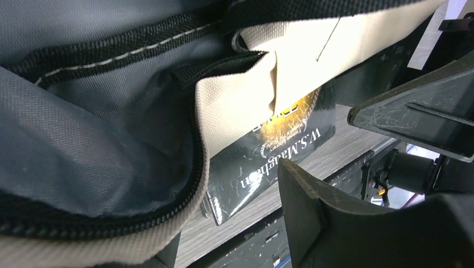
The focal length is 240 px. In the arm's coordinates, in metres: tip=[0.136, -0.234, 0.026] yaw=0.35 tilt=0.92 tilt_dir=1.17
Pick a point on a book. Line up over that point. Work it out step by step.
Book: at (268, 162)
Going straight down, the gripper lands at: (230, 163)
Gap right in the picture ≈ 0.035 m
Gap up in the picture ≈ -0.007 m
Picture right, in the arm's axes = (cos(yaw), sin(yaw)) = (cos(0.35), sin(0.35)) = (0.939, 0.343)
Picture up, in the arm's axes = (-sin(yaw), cos(yaw)) = (-0.343, 0.939)
Move = gap right × picture right + gap up × picture up = 0.035 × (0.939, 0.343) + (-0.007) × (-0.343, 0.939) = (0.035, 0.005) m
Goal = tip + move = (0.136, -0.234) + (0.035, 0.005) = (0.171, -0.229) m
Distance to move = √(0.035² + 0.005²) = 0.035 m
Lined up to begin with (within 0.02 m)? 0.035 ≥ 0.02, so no
